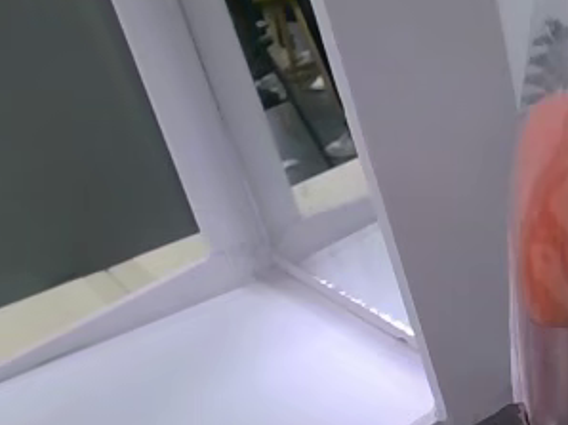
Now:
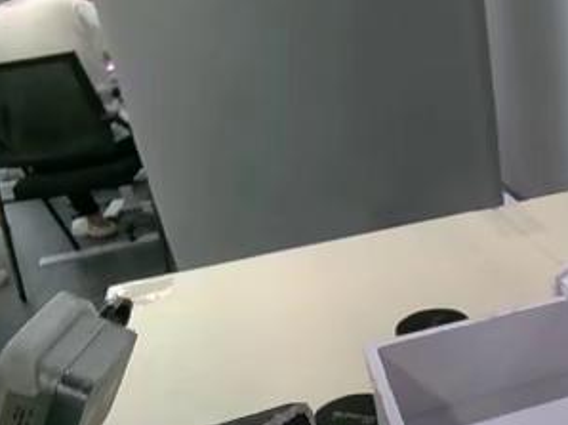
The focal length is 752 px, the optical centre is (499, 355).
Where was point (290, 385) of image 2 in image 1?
out of view
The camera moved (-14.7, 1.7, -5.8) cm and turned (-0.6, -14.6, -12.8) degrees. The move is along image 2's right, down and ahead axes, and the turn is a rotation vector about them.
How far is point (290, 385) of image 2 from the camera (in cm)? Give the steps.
In image 1: out of view, so can't triangulate
Estimated depth ≈ 51.3 cm
